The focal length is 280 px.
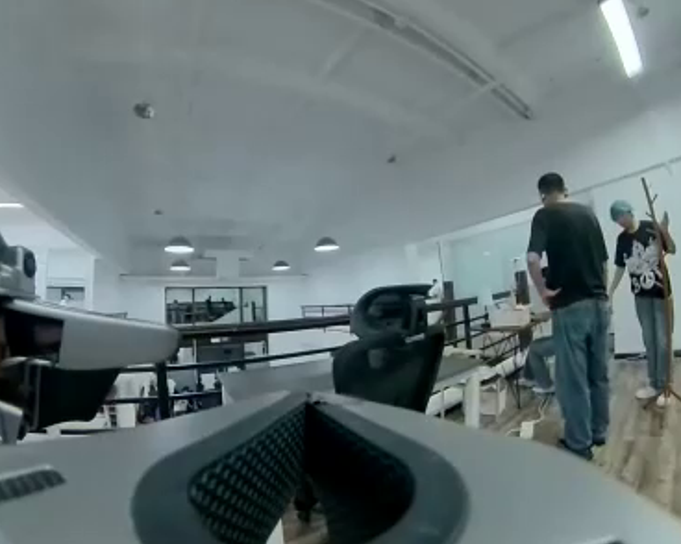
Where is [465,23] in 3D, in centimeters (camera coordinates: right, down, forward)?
(119.3, -219.9, 188.9)

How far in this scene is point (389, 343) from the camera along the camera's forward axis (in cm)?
84.8

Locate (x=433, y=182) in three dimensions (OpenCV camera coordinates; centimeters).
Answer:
(163.9, -153.3, 461.9)

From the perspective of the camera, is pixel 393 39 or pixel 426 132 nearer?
pixel 393 39

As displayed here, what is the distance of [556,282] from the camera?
4.699 feet

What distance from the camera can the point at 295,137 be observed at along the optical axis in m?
3.60

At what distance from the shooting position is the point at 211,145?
3363mm

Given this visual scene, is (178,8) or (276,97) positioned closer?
(178,8)

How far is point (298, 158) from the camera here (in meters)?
4.07

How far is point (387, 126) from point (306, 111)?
3.977 feet

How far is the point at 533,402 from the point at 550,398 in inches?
7.59

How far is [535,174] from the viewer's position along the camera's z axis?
3.27 meters

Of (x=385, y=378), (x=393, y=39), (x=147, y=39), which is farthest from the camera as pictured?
(x=393, y=39)

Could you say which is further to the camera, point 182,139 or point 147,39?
point 182,139

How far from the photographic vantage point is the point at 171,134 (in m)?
2.94

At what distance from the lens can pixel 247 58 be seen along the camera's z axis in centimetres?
222.0

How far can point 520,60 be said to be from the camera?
7.542ft

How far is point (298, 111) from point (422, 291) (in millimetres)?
3113

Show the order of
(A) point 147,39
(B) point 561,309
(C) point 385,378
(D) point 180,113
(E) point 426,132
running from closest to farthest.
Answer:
1. (C) point 385,378
2. (B) point 561,309
3. (A) point 147,39
4. (D) point 180,113
5. (E) point 426,132

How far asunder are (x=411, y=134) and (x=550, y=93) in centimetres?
200.8

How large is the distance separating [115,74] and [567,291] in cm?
411.4

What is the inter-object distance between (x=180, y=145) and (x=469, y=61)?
364.2 cm

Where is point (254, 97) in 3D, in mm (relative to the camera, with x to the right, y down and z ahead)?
(-955, -2009, 2746)
